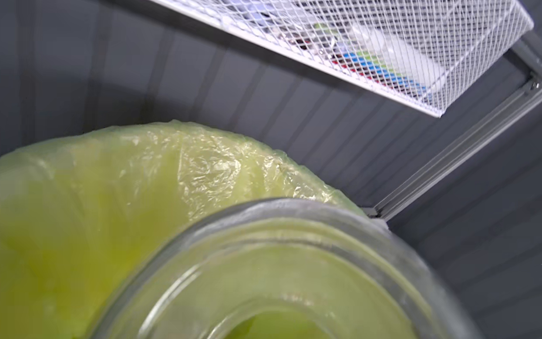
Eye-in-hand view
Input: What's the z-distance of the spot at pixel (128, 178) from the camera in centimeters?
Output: Depth: 17.6 cm.
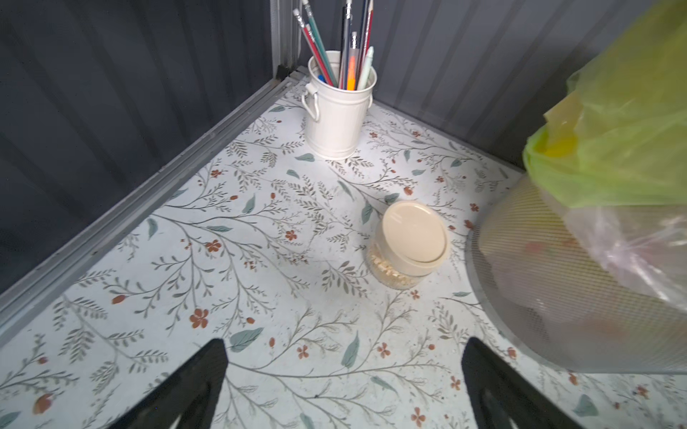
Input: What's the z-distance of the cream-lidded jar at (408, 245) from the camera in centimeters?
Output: Depth: 25.2 cm.
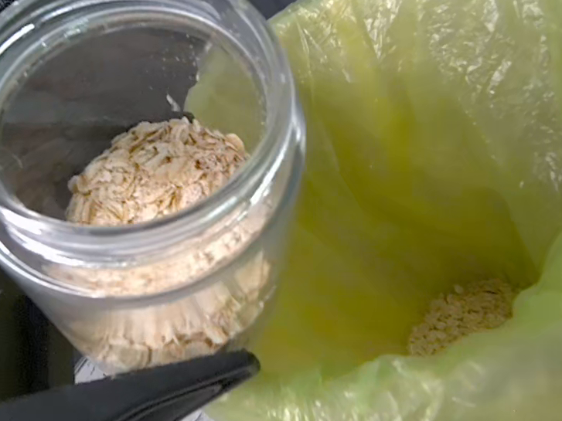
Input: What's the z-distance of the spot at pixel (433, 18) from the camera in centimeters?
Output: Depth: 31.9 cm.
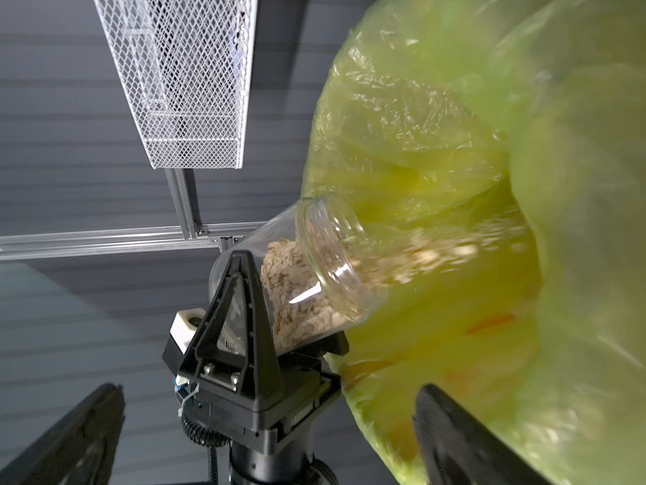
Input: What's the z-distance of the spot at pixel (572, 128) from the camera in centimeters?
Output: Depth: 9.1 cm.
